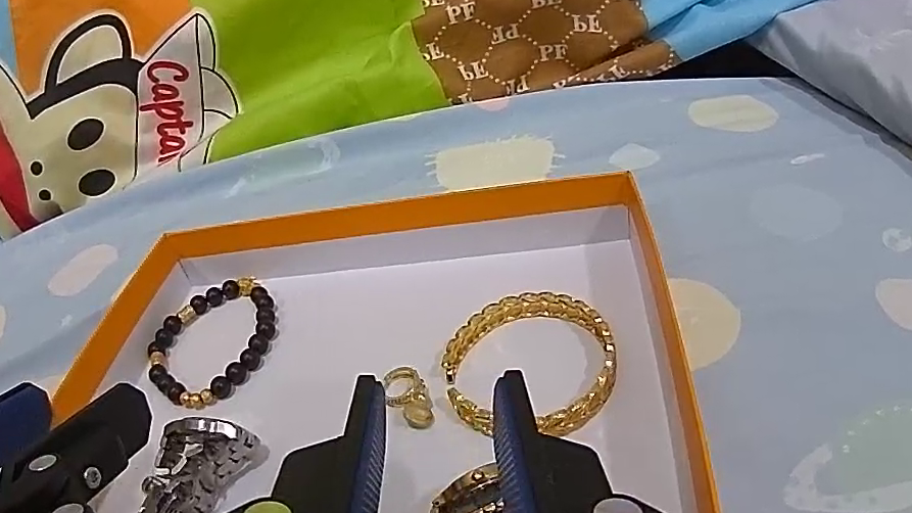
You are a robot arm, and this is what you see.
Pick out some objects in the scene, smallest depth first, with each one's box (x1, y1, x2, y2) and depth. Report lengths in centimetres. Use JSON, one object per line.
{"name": "gold bangle", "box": [441, 292, 617, 436], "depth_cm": 17.9}
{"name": "gold hoop earring", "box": [383, 366, 434, 429], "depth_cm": 20.0}
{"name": "black bead bracelet", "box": [148, 278, 278, 409], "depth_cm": 22.4}

